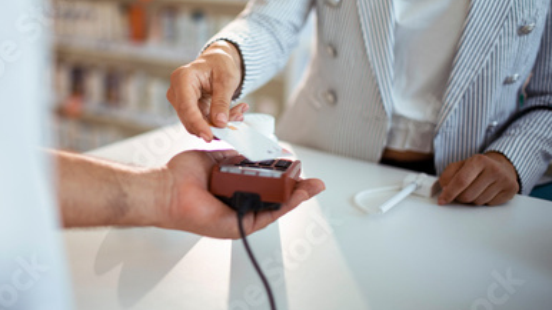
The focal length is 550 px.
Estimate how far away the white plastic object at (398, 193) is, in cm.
96.7
